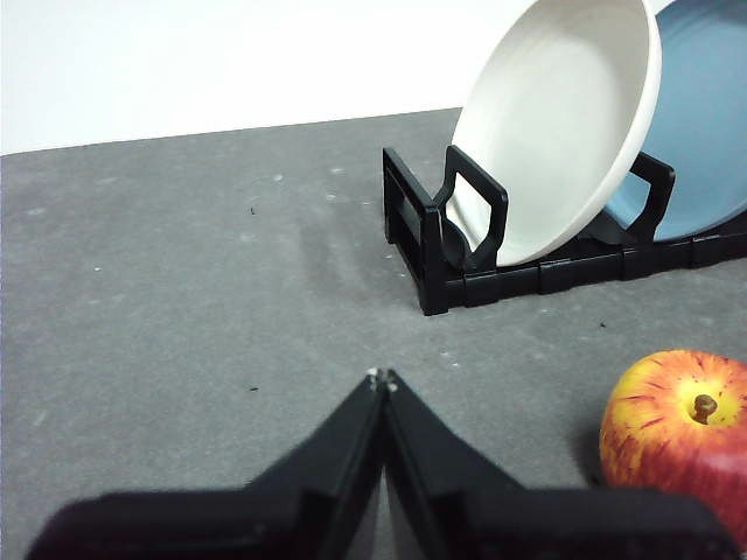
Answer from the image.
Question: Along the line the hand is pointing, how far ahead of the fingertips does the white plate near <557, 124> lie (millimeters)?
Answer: 279 mm

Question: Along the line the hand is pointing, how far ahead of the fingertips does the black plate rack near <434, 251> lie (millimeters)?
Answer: 208 mm

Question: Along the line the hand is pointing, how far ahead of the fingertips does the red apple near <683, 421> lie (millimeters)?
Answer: 46 mm

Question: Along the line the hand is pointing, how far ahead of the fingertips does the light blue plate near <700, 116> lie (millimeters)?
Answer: 300 mm

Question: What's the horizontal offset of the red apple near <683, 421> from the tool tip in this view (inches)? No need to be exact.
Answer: right 4 in

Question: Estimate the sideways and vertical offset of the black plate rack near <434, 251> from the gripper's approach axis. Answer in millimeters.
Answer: right 34 mm, down 29 mm

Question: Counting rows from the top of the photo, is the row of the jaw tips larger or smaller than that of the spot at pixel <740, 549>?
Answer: smaller

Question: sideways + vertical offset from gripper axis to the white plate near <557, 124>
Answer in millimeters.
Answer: right 124 mm, up 44 mm

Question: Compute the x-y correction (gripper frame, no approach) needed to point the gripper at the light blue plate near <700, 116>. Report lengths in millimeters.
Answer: right 238 mm, up 48 mm

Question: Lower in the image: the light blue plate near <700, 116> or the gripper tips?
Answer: the gripper tips

